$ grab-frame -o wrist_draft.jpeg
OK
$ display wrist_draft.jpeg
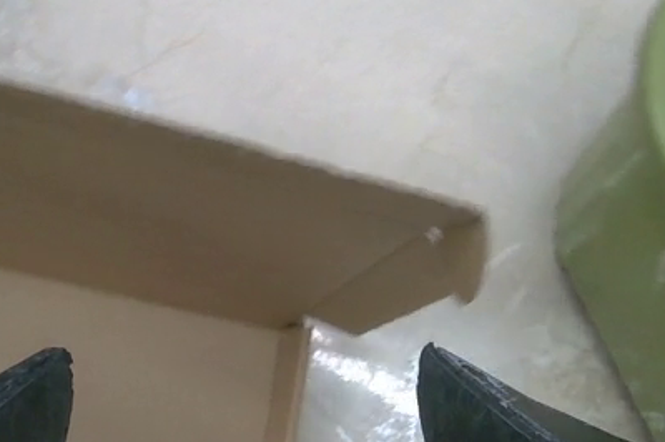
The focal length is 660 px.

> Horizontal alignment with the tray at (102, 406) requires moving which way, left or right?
Left
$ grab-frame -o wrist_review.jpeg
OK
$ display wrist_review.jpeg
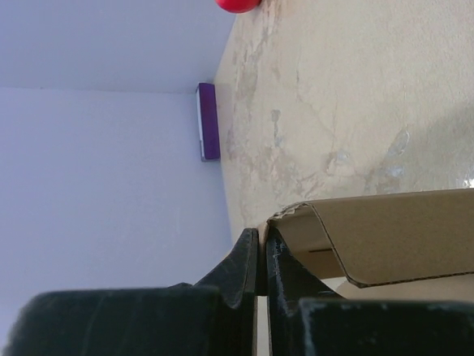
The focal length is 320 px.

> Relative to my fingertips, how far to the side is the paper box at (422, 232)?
Right 58 mm
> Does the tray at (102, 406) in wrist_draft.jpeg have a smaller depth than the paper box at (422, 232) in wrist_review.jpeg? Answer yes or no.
No
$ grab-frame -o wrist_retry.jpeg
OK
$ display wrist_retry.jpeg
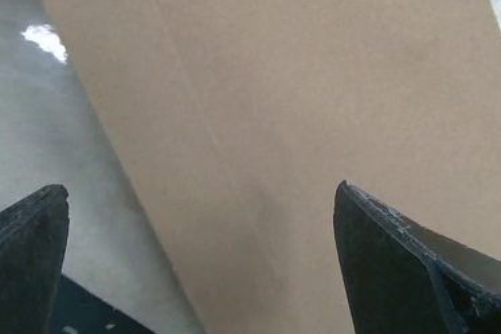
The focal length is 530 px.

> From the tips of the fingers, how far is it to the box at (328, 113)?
66 mm
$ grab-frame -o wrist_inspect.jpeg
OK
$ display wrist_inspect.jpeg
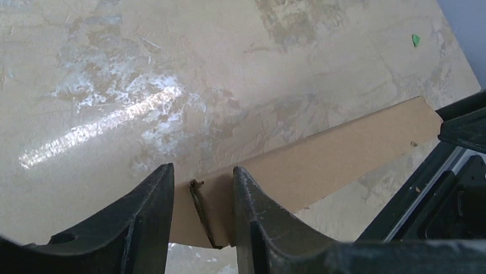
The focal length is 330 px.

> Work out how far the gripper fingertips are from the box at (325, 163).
71 mm
